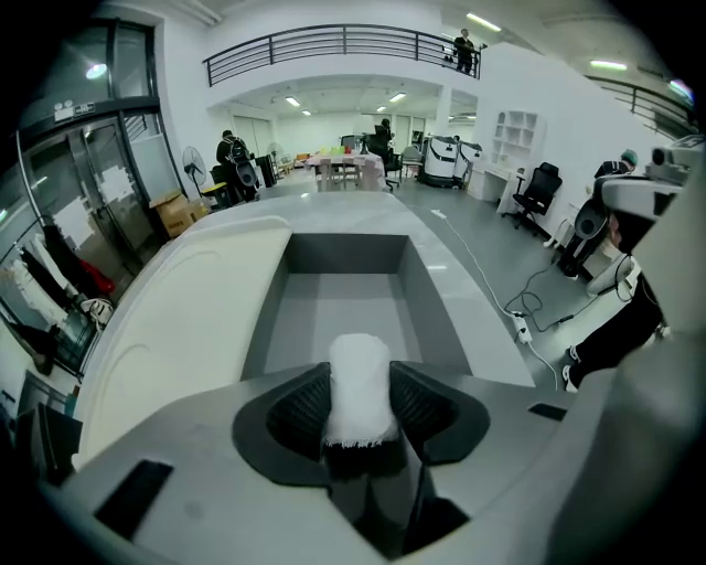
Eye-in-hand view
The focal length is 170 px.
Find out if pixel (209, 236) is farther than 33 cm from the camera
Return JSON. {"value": false}
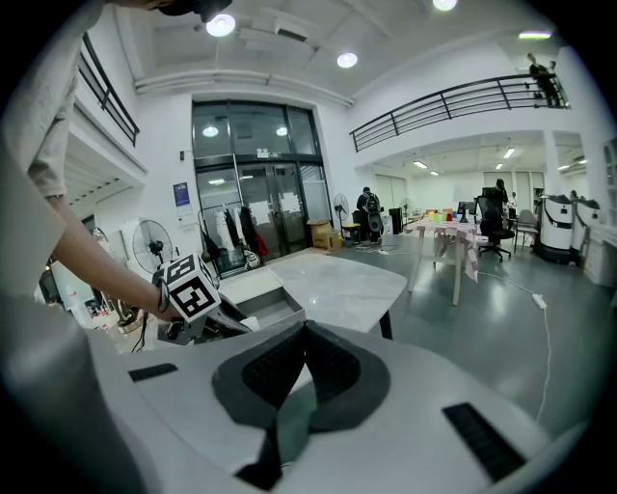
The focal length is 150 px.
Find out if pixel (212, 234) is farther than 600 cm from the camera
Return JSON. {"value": false}
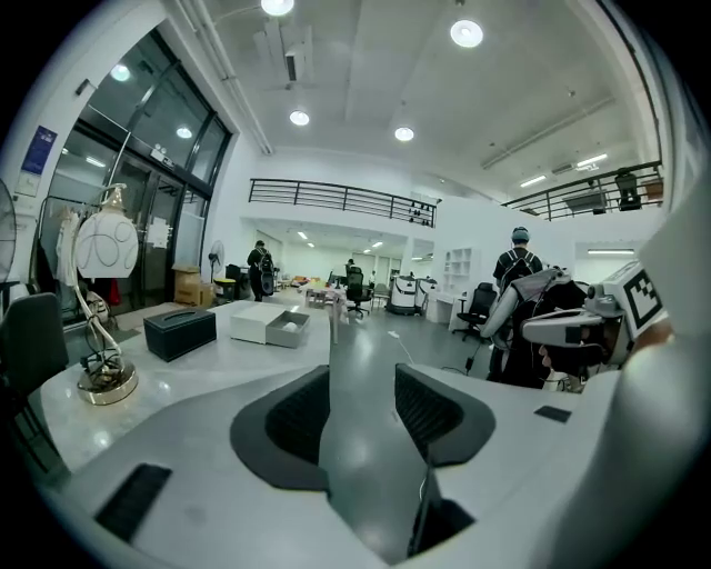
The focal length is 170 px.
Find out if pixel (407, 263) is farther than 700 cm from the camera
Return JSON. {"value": false}
